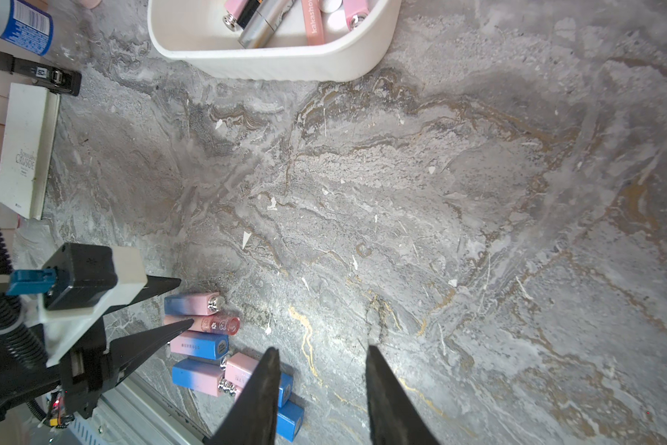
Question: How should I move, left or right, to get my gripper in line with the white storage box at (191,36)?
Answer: left

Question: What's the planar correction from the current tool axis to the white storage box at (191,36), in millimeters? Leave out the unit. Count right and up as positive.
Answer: [-148, 134]

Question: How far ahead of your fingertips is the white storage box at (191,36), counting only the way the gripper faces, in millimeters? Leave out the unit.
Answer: 264

